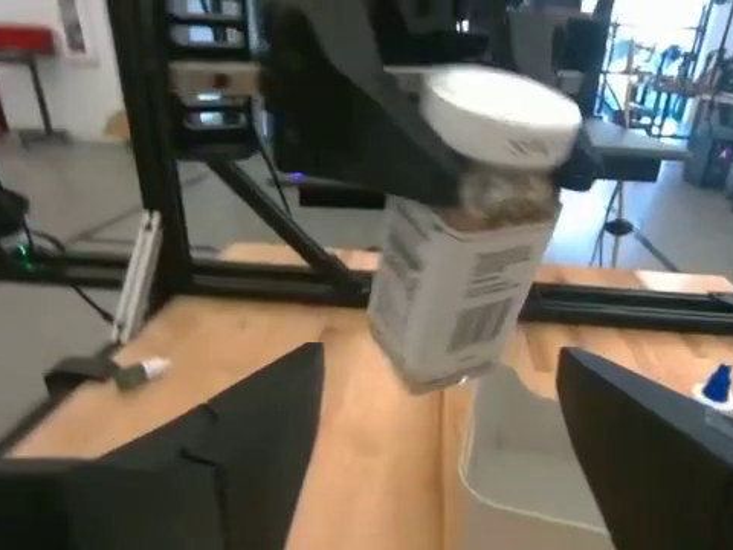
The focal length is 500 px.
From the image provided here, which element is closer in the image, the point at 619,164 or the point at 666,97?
the point at 619,164

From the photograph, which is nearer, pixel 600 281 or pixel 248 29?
pixel 248 29

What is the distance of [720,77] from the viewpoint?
378.4 cm

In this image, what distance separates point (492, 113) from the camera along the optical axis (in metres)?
0.121

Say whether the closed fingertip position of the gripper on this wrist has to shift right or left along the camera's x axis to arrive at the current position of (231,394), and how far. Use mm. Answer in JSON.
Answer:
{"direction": "left", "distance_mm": 40}

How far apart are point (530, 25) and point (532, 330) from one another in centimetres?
44.8

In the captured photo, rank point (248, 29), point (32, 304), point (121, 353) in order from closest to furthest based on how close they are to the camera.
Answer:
point (248, 29)
point (121, 353)
point (32, 304)

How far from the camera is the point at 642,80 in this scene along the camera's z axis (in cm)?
406.9

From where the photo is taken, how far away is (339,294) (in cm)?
61.8

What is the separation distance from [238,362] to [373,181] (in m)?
0.400

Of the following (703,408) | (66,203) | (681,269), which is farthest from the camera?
(66,203)

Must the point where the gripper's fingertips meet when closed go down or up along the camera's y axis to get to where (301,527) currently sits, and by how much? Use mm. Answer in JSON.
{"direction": "down", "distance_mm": 152}

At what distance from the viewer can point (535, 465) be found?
1.241 feet

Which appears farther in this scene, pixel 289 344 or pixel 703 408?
pixel 289 344

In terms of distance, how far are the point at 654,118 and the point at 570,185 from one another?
484.8 cm

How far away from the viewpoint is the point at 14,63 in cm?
485.6

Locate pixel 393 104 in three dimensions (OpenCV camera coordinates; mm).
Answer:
(8, -48, 139)

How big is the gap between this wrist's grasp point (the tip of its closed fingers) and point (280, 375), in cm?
3.9

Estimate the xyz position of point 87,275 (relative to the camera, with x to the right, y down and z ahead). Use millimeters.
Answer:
(-357, 1, 663)

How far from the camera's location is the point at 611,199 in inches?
45.93

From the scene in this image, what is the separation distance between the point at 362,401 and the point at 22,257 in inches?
20.45

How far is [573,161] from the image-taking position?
0.459ft

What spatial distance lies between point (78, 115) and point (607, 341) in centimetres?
570.6

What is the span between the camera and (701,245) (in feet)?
10.153

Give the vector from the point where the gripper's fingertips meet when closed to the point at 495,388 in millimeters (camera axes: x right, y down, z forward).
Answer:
(79, 67, 259)

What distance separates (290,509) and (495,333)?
0.311 ft

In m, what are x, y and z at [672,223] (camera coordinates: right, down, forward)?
(2.257, -0.377, 3.474)
